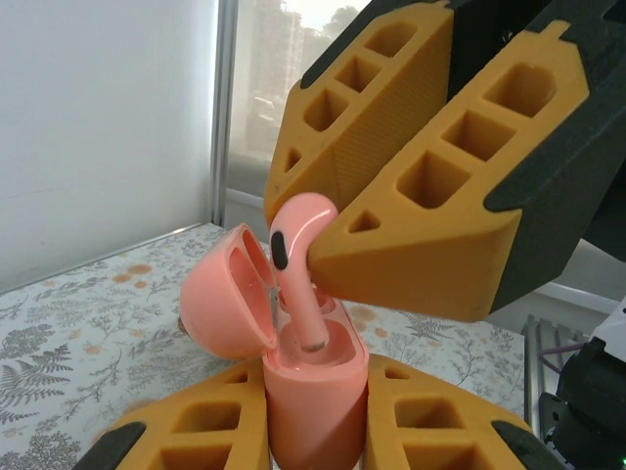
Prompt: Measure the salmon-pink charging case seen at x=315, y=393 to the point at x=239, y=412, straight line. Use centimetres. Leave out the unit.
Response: 1.5

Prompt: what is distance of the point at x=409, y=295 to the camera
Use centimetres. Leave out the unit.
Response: 7.9

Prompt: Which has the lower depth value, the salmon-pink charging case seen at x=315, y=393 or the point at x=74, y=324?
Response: salmon-pink charging case seen at x=315, y=393

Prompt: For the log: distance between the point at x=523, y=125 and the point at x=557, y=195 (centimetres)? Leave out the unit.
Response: 1.3

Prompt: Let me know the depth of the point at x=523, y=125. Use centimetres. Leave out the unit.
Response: 6.6

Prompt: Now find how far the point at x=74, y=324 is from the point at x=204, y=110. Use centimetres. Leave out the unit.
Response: 55.2

